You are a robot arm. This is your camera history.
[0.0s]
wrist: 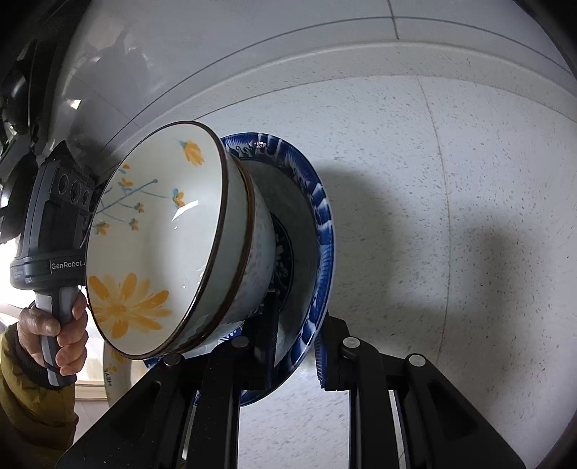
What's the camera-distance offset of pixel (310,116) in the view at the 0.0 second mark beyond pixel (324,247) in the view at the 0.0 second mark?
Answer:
14.5 cm
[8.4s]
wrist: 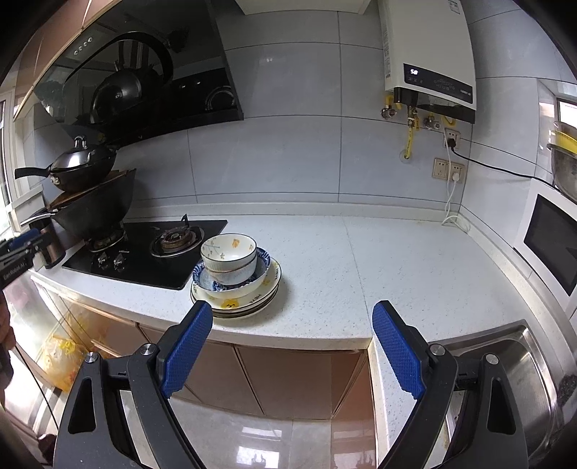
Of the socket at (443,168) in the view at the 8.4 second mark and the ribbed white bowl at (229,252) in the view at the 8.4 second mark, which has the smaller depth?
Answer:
the ribbed white bowl
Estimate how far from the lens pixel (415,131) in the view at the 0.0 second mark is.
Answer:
17.6 cm
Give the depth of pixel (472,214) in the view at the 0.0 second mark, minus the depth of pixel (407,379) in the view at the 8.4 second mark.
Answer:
6.8 cm
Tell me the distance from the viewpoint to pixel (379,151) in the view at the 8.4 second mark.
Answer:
70.3 cm
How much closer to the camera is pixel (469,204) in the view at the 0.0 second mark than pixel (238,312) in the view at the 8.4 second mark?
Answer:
24.5 cm
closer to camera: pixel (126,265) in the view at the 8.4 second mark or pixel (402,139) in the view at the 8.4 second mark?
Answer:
pixel (126,265) in the view at the 8.4 second mark
